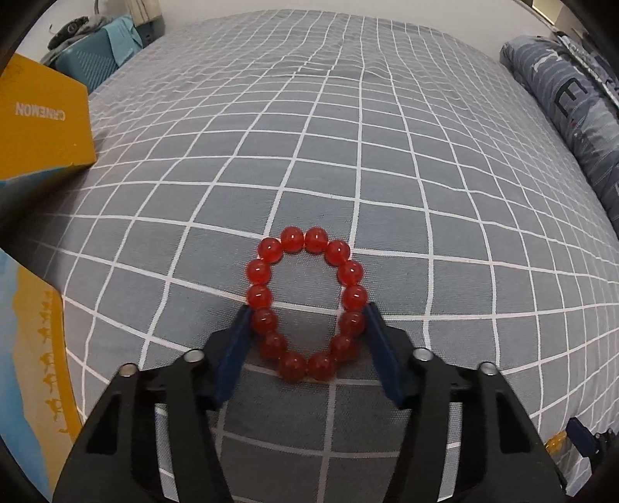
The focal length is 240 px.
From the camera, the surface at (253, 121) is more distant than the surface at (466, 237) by 0.065 m.
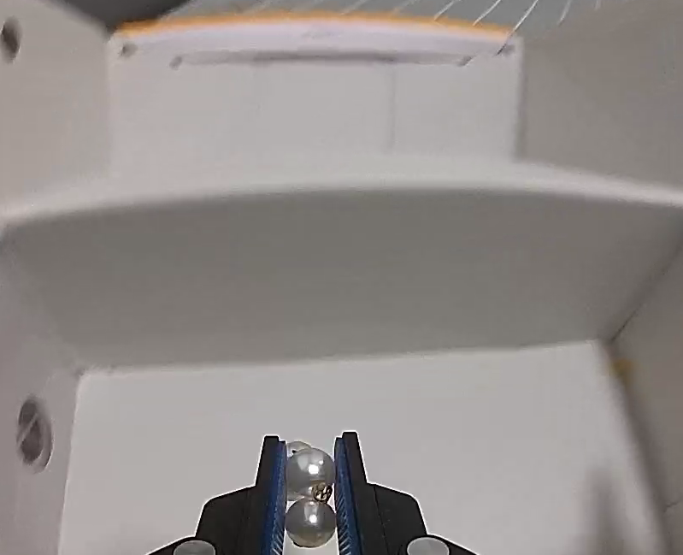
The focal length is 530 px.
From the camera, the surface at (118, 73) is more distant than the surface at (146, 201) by 0.184 m.
